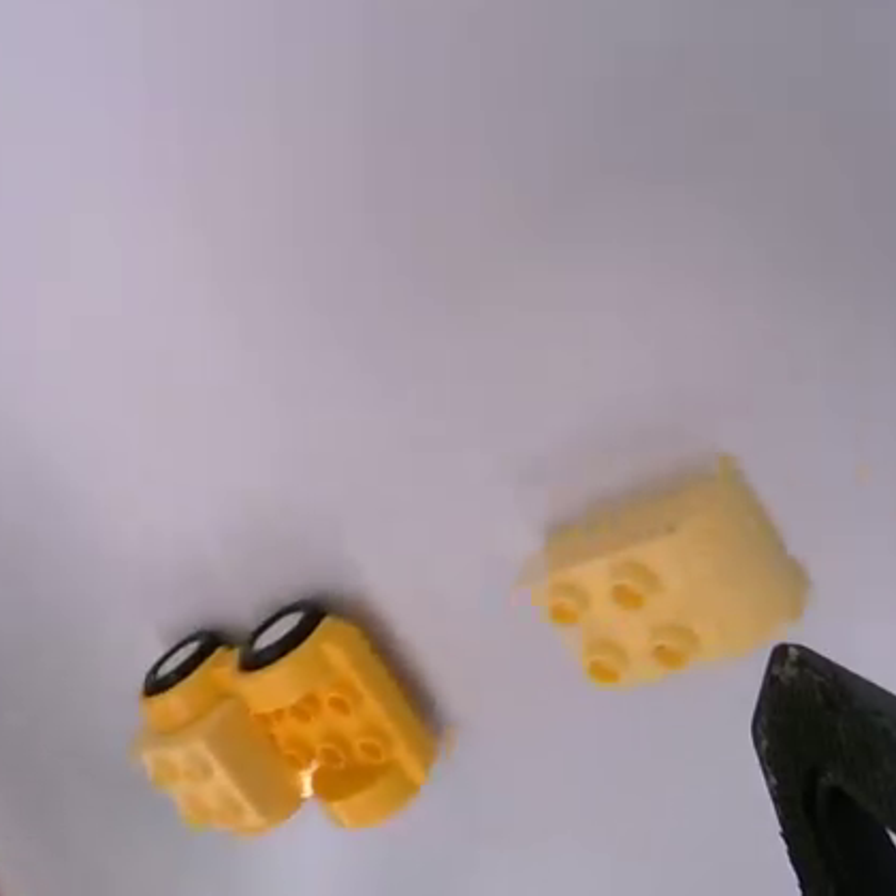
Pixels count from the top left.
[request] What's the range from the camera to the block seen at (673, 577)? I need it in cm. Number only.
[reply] 16.7
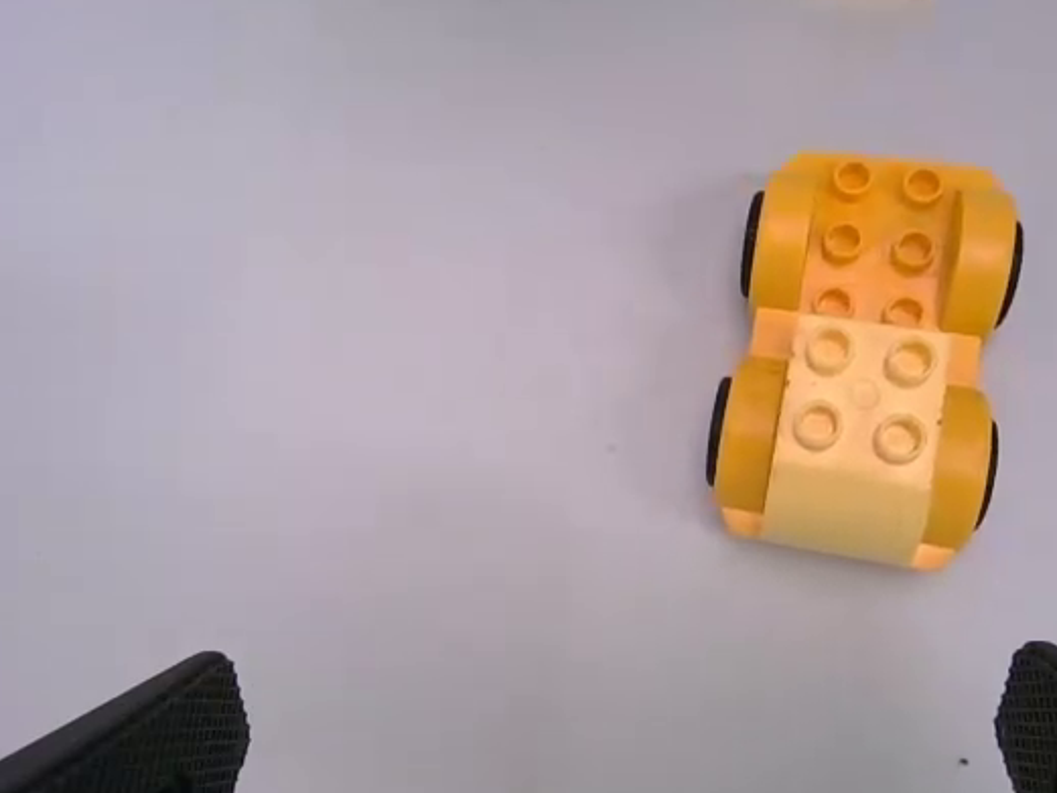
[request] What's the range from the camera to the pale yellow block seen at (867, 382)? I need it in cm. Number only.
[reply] 15.9
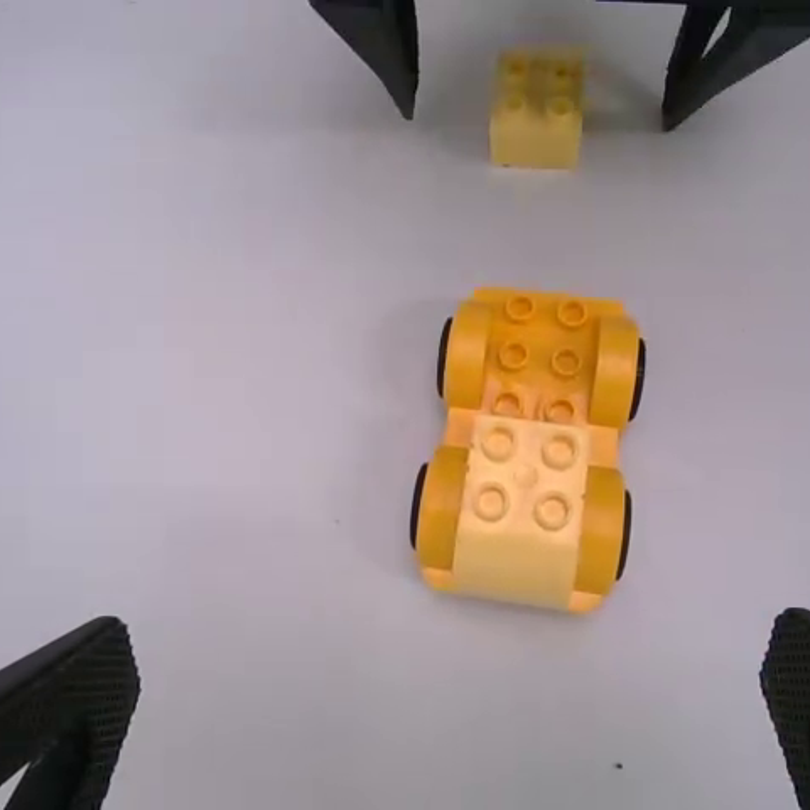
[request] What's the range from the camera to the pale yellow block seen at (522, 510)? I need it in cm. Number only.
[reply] 17.0
